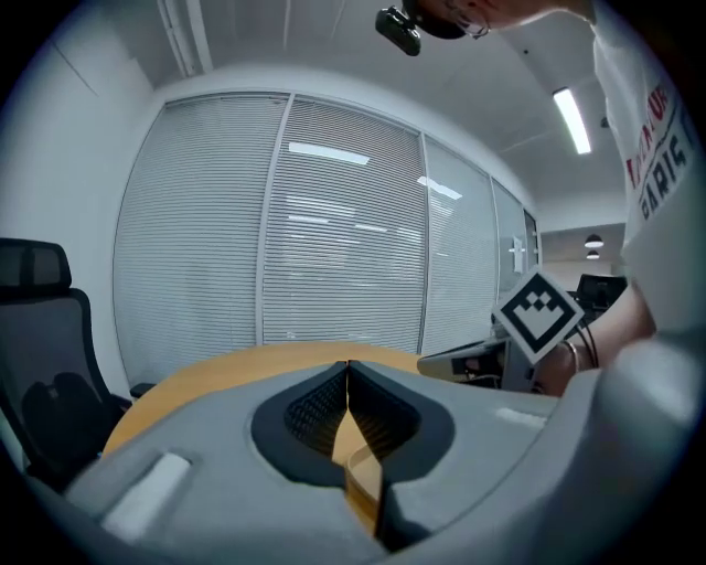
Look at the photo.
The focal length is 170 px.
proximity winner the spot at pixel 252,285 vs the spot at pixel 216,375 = spot at pixel 216,375
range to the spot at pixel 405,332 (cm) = 115
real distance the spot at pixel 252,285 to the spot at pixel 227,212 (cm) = 44
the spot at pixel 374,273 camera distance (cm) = 106
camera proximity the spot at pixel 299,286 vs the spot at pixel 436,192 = spot at pixel 299,286
